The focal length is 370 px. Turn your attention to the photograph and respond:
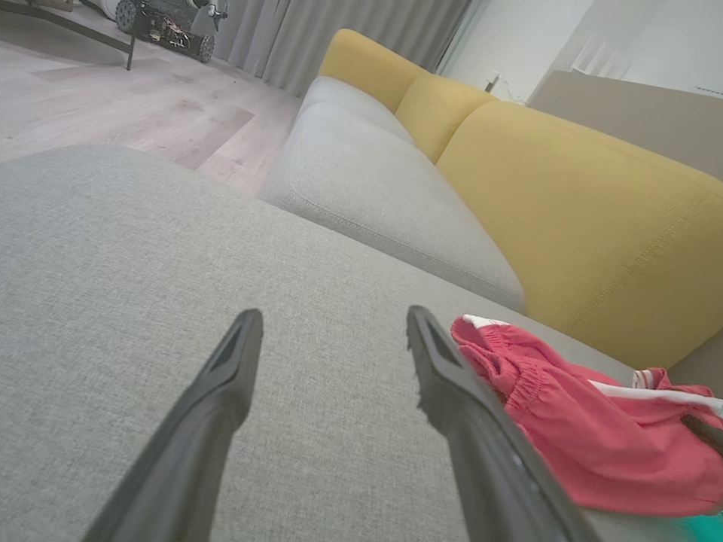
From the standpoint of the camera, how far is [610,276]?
0.70 m

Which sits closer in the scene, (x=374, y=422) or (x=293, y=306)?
(x=374, y=422)

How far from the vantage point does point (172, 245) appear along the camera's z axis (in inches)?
11.21

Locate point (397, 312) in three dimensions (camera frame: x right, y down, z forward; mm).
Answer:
(34, 40, 354)

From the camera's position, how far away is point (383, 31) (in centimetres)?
329.2

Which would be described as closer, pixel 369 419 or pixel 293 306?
pixel 369 419

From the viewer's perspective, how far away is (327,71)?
2.70 metres

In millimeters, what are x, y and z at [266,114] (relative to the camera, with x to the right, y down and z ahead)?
(-617, -1019, 2398)

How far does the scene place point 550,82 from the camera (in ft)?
5.62

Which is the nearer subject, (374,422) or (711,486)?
(374,422)

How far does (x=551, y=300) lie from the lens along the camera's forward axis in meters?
0.77

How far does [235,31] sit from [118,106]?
2.29m

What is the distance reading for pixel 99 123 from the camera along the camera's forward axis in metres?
1.20

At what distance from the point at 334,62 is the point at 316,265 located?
2746mm

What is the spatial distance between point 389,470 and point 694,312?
0.78 m

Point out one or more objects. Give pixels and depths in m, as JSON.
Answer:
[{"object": "yellow padded backrest", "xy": [602, 217], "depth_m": 0.749}]

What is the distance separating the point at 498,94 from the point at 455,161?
0.93 m

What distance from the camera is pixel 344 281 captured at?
0.36 metres
